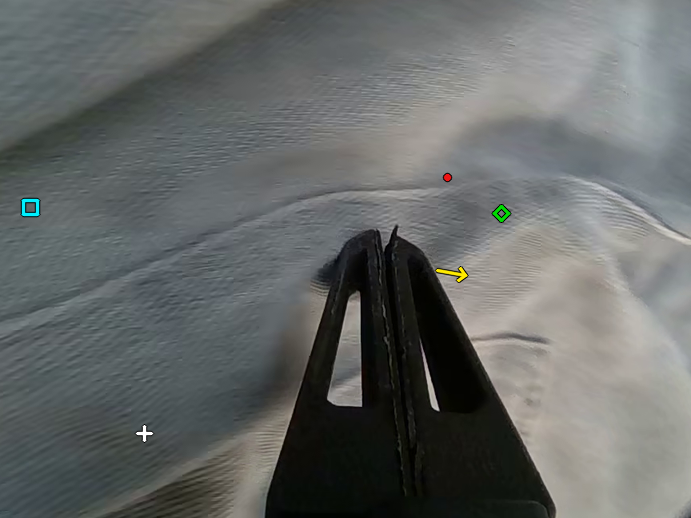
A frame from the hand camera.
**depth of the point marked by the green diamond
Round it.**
16cm

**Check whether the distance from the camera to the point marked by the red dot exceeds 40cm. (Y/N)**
N

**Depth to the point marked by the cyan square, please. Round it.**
11cm

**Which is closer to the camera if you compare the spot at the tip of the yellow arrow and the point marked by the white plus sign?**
the point marked by the white plus sign

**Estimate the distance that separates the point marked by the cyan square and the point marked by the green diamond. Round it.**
12cm

